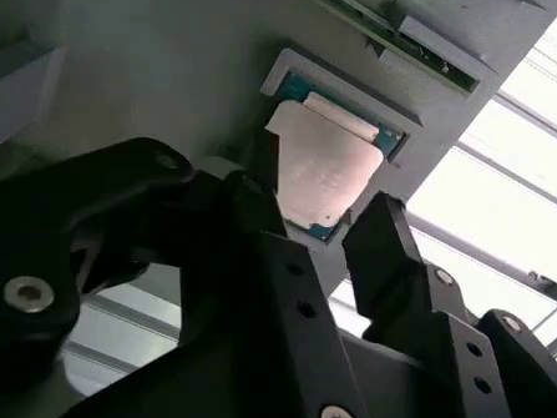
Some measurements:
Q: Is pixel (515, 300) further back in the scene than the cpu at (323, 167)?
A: Yes.
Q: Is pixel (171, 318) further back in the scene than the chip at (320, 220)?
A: Yes.
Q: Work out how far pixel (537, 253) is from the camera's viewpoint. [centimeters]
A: Around 21.9cm.
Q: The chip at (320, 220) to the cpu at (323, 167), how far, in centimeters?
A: Around 2.3cm.
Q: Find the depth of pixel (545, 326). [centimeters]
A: Around 24.0cm.
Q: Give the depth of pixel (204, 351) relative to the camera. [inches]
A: Around 2.9in.
